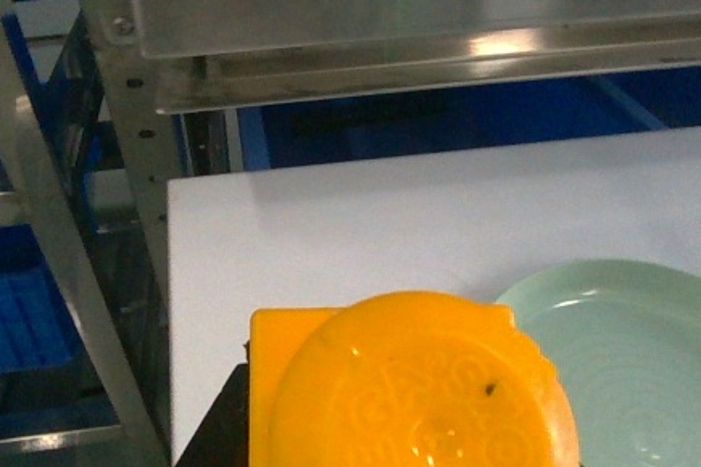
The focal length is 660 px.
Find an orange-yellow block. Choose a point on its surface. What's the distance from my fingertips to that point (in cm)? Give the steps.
Where the fingertips would meet: pixel (361, 396), depth: about 10.0 cm
Orange-yellow block: pixel (418, 459), depth: about 6.2 cm
Ahead = object depth - fingertip depth = 6.2 - 10.0 = -3.8 cm
Right of the fingertips: about 0.2 cm
Down from the fingertips: about -0.3 cm
Total distance = sqrt(ahead^2 + right^2 + down^2) = sqrt((-3.8)^2 + 0.2^2 + (-0.3)^2) = 3.8 cm
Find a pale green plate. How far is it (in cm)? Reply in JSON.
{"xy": [679, 374], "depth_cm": 32.7}
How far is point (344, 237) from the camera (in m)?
0.397
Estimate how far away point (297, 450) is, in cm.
6.3
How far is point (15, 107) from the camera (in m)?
0.455
